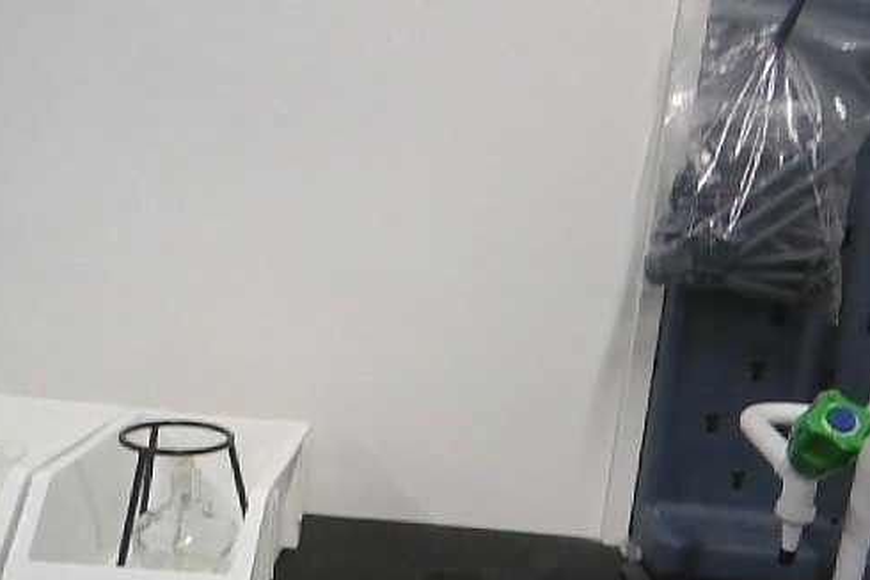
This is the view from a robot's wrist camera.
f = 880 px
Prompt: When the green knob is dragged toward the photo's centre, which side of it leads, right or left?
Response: left

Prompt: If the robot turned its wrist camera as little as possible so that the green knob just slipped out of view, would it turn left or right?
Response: left

